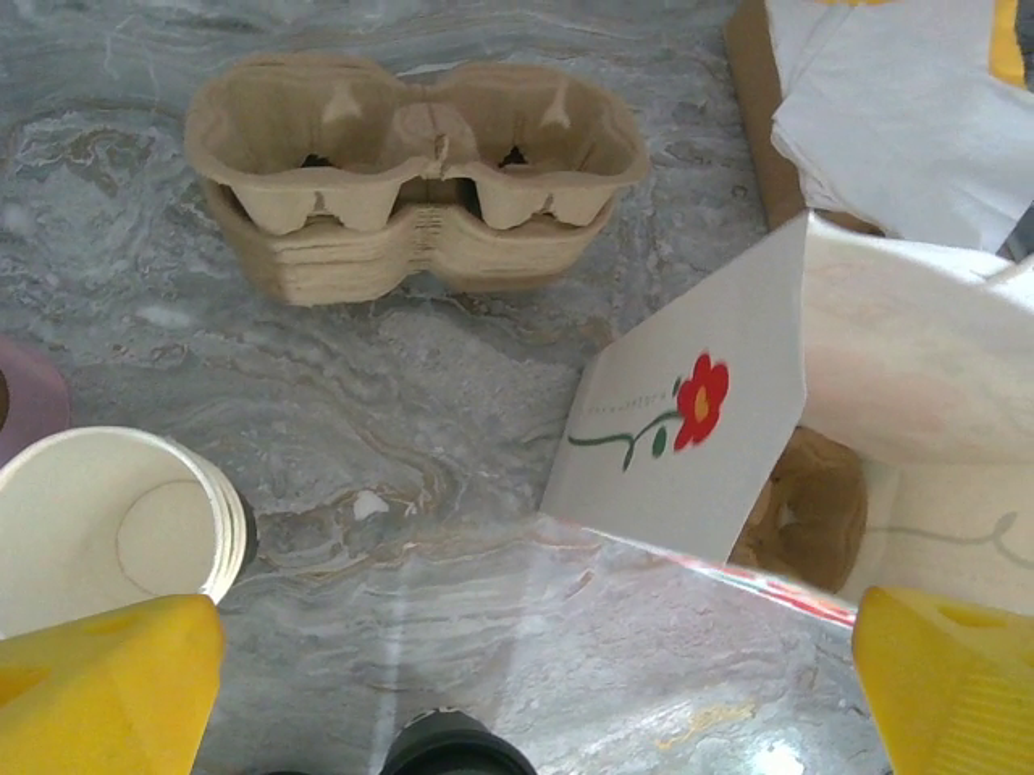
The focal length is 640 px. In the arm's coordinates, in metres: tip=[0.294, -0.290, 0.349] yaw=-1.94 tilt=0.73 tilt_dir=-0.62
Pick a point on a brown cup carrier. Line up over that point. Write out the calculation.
Brown cup carrier: pixel (353, 178)
Spot straight below the gripper: (421, 573)
Offset right in the picture ≈ -0.045 m
Offset up in the picture ≈ 0.163 m
Picture right, in the arm's axes = (cos(yaw), sin(yaw)) = (cos(-1.94), sin(-1.94)) = (-0.361, -0.933)
Picture up, in the arm's axes = (-sin(yaw), cos(yaw)) = (0.933, -0.361)
Move = offset right * picture right + offset up * picture up = -0.045 * (-0.361, -0.933) + 0.163 * (0.933, -0.361) = (0.168, -0.017) m
Goal = tip + move = (0.294, -0.290) + (0.168, -0.017) = (0.462, -0.307) m
Distance to move = sqrt(0.168^2 + (-0.017)^2) = 0.169 m
Lined up before moving (within 0.02 m)? 0.169 >= 0.02, so no
